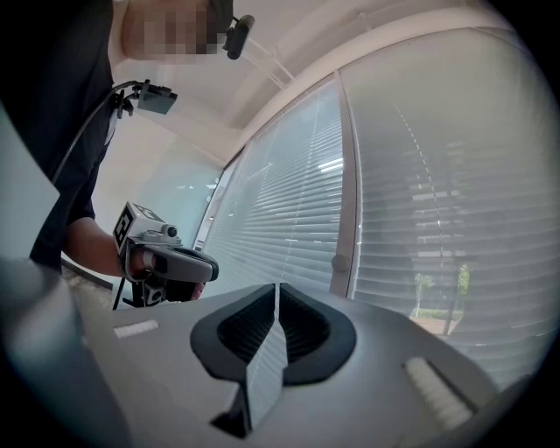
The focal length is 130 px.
Between the spot at (213, 236) and the spot at (379, 289), the one more in the foreground is the spot at (379, 289).
In this image, the depth of the spot at (281, 225) is roughly 44.3 cm.
In camera coordinates, the spot at (320, 248) has a depth of 29.7 cm.
